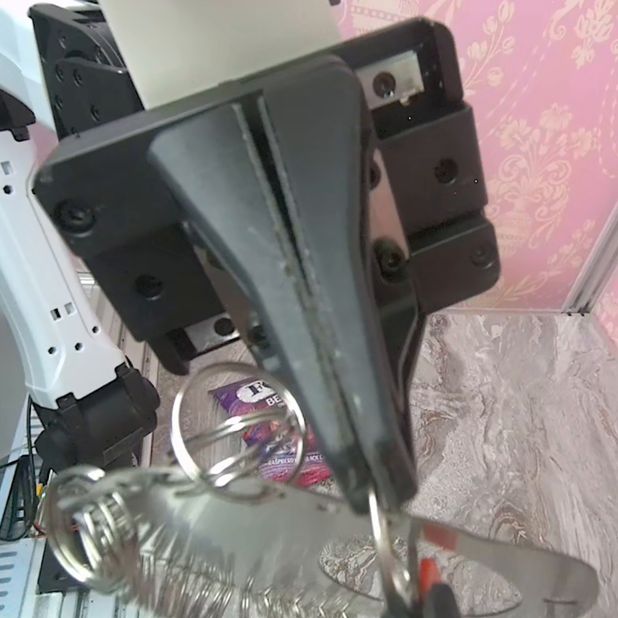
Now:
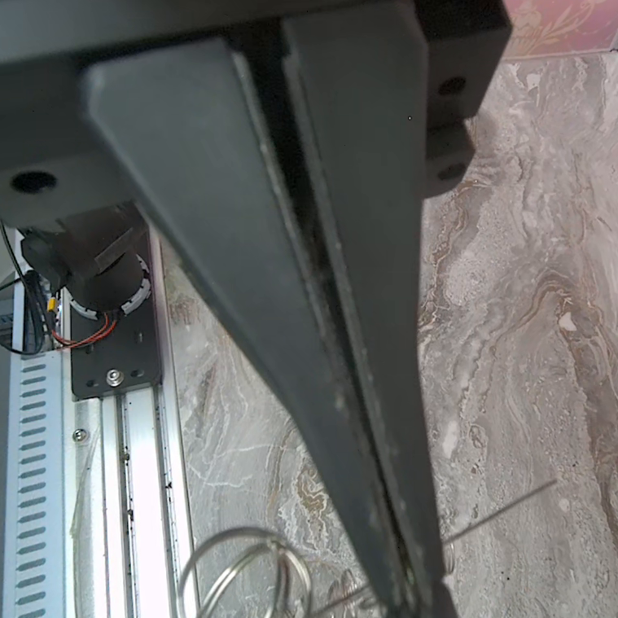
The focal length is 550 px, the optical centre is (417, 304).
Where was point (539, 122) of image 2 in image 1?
[500, 366]
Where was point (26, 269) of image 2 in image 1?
[23, 452]
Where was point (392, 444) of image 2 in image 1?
moved
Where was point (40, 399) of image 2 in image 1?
[2, 588]
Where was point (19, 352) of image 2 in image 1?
out of view
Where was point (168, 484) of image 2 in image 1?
out of view
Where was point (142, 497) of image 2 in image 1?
out of view
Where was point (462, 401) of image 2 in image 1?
out of view
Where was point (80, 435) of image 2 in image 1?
out of view
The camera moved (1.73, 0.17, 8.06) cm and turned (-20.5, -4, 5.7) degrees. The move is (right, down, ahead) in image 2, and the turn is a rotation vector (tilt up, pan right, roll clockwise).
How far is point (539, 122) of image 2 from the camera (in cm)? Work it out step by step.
Same point in image 1: (500, 366)
Lens distortion: small, but non-square pixels can throw off triangulation
Depth by eye ≈ 72.6 cm
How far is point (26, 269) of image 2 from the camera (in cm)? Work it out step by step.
Same point in image 1: (23, 452)
Lens distortion: small, but non-square pixels can throw off triangulation
Depth by eye ≈ 52.3 cm
